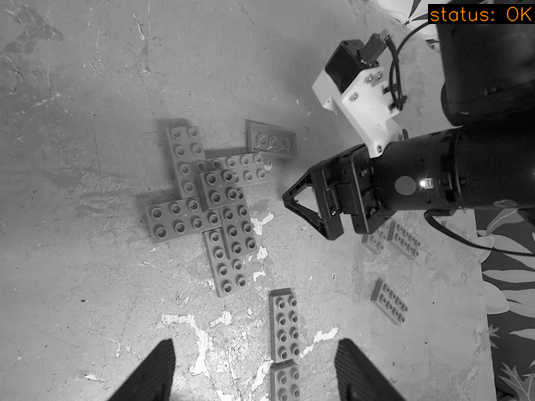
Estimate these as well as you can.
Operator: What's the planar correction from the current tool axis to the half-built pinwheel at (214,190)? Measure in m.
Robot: left by 0.039 and up by 0.007
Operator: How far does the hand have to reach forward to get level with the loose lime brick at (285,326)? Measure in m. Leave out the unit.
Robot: 0.126
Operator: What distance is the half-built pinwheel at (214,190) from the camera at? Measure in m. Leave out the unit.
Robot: 0.220
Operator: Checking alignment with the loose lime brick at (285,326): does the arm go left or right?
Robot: right
